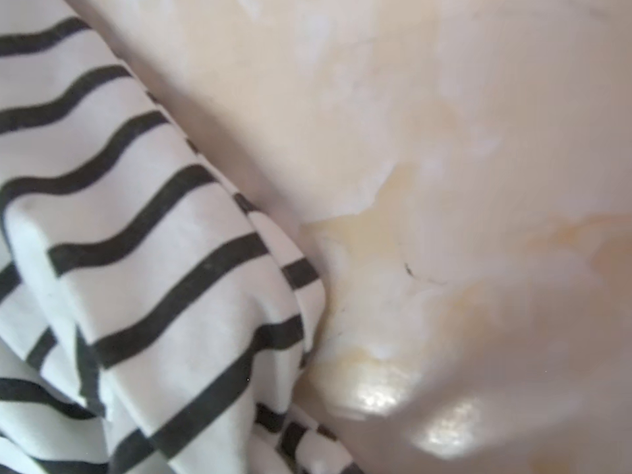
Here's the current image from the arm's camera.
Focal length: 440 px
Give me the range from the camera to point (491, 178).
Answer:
7.3 cm
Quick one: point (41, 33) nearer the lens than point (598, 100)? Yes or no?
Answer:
No
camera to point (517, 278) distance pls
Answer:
7.3 cm
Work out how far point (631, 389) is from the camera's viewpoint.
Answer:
6.5 cm
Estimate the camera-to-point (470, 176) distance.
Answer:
7.5 cm
